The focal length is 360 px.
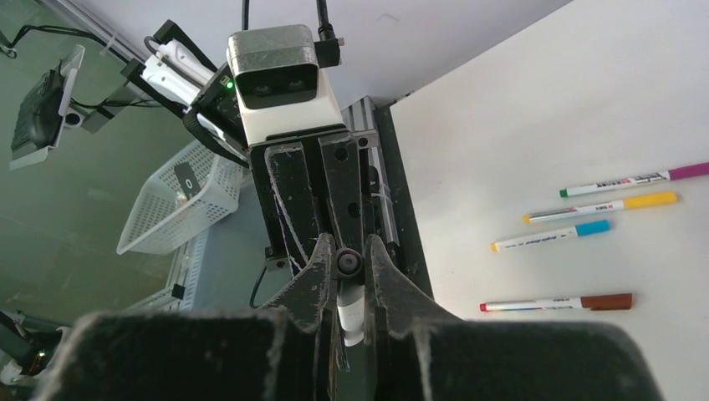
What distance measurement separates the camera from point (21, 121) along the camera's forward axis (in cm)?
61.9

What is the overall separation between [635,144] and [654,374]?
0.799ft

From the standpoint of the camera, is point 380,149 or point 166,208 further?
point 166,208

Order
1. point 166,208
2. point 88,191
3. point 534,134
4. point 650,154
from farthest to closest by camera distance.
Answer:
point 88,191, point 166,208, point 534,134, point 650,154

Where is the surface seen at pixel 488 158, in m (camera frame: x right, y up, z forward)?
(0.185, 0.060, 0.509)

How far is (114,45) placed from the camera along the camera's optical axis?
63.1cm

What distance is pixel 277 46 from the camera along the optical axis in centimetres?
17.7

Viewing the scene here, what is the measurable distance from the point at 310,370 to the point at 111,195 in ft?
4.84

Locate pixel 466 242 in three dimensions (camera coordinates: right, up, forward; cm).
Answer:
(13.9, -5.4, 46.3)

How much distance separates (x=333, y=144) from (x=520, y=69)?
18.85 inches

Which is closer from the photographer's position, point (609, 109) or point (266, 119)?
point (266, 119)

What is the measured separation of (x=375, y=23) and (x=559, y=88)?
0.33m

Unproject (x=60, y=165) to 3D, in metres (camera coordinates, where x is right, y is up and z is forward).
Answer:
(-0.940, 0.111, 1.129)

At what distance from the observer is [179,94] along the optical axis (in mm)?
415

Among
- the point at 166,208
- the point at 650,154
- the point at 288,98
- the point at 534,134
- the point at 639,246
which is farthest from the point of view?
the point at 166,208

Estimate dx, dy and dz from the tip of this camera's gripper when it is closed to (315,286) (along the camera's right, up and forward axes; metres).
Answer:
(-0.009, -0.005, -0.058)

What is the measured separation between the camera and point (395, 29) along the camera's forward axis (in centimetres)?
65.7

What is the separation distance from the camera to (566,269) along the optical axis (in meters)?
0.38

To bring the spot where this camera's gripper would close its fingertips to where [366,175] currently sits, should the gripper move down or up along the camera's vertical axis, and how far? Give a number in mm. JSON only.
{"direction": "up", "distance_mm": 33}

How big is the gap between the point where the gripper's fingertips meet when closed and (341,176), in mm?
63

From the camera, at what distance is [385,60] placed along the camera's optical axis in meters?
0.70

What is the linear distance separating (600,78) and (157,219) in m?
0.98

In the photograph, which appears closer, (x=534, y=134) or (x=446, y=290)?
(x=446, y=290)

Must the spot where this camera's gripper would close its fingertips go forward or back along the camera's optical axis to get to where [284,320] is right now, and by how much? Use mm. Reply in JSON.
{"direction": "back", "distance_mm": 115}

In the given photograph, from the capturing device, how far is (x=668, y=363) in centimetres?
30.0

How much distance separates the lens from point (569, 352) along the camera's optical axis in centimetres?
3.2

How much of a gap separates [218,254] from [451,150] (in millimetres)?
541
